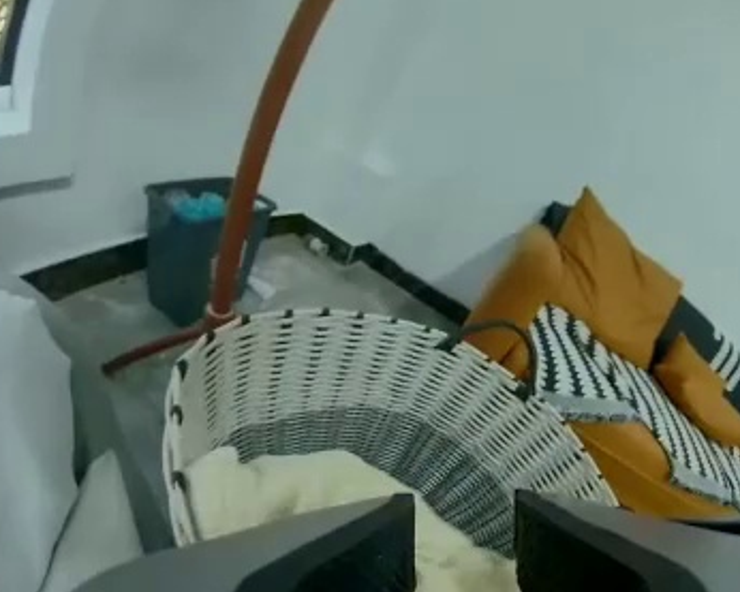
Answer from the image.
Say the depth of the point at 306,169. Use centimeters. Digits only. 120
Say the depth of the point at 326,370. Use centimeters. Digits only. 36
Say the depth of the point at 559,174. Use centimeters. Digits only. 92
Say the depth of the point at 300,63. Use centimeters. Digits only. 34
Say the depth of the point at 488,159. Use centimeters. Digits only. 102
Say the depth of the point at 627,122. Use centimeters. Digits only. 77
